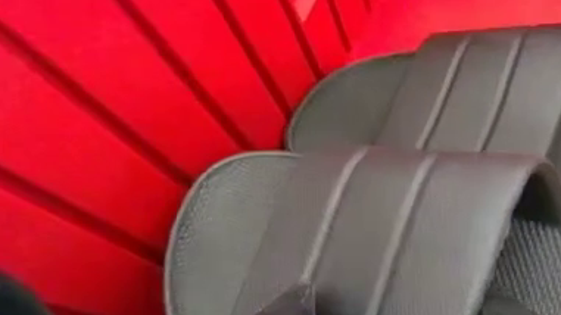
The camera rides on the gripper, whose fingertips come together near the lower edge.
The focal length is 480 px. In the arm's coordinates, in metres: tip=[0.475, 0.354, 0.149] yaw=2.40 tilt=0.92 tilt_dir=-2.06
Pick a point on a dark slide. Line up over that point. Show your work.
Dark slide: at (385, 245)
Spot straight below the gripper: (389, 302)
Offset right in the image ~ 0.002 m
Offset up in the image ~ 0.008 m
Image right, in the arm's axes = (cos(yaw), sin(yaw)) = (cos(2.40), sin(2.40)) = (-0.737, 0.675)
Image up, in the arm's axes = (-sin(yaw), cos(yaw)) = (-0.675, -0.737)
Move = offset right * image right + offset up * image up = 0.002 * (-0.737, 0.675) + 0.008 * (-0.675, -0.737) = (-0.007, -0.005) m
Target = tip + move = (0.475, 0.354) + (-0.007, -0.005) = (0.468, 0.349) m
Length of the move = sqrt((-0.007)**2 + (-0.005)**2) = 0.009 m
Already lined up (within 0.02 m)? 0.009 < 0.02, so yes
